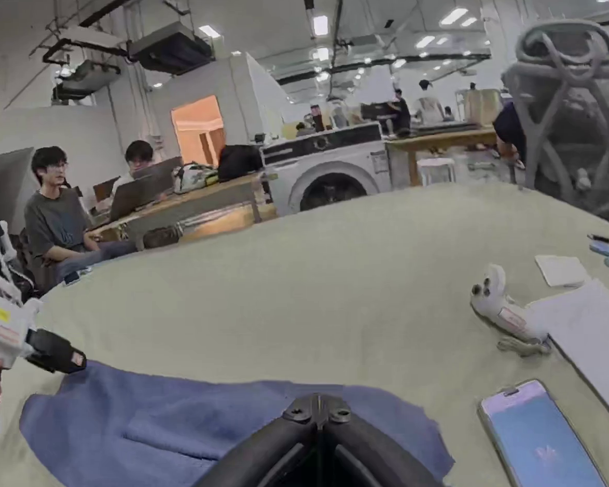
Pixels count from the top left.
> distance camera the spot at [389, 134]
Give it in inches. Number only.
53.2
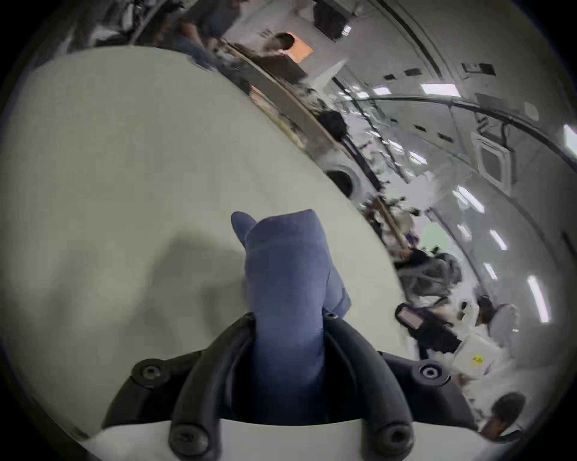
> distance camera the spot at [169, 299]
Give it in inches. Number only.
4.5
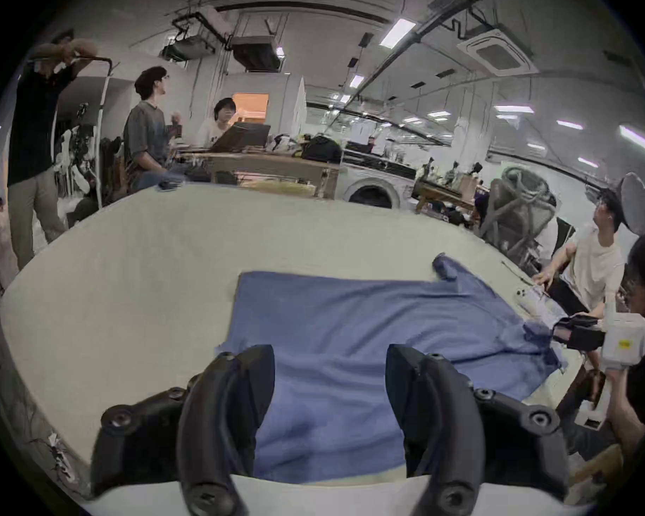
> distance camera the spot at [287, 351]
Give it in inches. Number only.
9.1
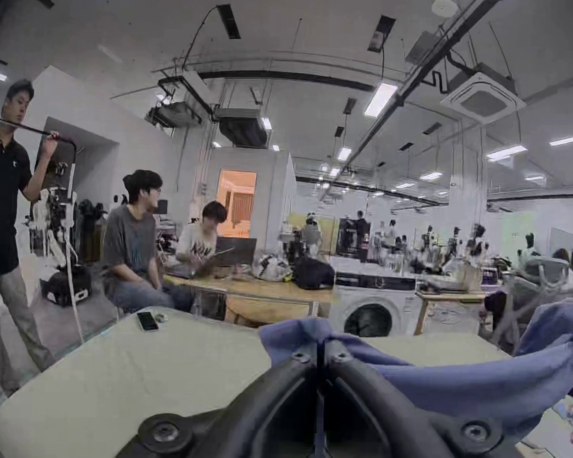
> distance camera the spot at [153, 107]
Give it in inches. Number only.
174.1
